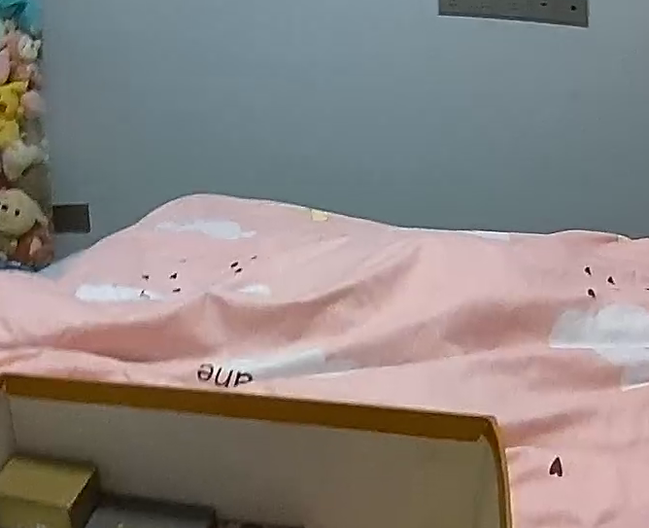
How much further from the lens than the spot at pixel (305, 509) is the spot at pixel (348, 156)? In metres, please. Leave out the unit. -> 1.68
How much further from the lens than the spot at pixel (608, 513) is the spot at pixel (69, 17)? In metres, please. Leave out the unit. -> 1.63
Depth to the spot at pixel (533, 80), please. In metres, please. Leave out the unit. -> 1.98
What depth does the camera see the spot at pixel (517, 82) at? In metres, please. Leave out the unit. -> 1.98
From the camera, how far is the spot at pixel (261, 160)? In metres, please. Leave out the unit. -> 2.14
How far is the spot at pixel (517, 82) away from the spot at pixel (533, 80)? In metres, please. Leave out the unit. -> 0.05
